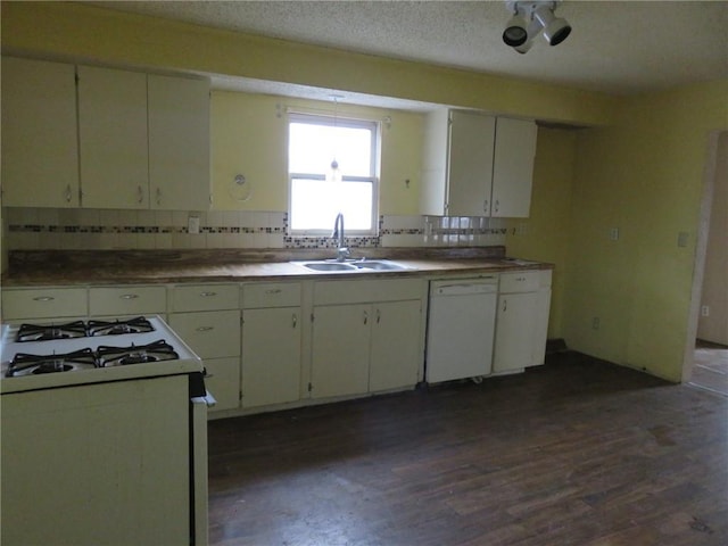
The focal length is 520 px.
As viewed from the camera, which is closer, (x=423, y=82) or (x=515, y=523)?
(x=515, y=523)

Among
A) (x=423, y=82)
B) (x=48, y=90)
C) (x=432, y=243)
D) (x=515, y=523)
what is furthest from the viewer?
(x=432, y=243)

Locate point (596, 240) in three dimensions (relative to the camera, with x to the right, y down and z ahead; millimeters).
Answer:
(2157, -301, 4848)

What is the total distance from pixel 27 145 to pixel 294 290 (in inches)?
65.5

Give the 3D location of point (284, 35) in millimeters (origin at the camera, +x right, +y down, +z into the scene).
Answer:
(-466, -1399, 3084)

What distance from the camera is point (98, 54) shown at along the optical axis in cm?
278

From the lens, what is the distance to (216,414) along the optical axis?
321 centimetres

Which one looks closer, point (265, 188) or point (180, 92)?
point (180, 92)

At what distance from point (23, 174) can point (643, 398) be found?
14.0 ft

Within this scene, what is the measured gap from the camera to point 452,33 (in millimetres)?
2971

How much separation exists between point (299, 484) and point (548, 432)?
5.22 feet

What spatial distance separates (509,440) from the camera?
3.08 m

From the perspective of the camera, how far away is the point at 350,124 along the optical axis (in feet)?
13.3

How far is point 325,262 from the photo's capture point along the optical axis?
3916mm

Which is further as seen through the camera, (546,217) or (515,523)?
(546,217)

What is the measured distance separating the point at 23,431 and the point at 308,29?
2467 millimetres

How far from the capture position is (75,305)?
2793mm

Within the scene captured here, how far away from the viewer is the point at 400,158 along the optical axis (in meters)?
4.24

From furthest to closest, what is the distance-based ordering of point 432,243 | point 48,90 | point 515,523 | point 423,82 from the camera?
1. point 432,243
2. point 423,82
3. point 48,90
4. point 515,523

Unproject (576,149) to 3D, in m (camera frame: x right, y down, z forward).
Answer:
(2.03, -1.18, 5.00)

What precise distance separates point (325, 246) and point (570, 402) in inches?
83.7

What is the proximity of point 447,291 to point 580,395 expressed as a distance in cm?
126

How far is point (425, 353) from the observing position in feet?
12.5
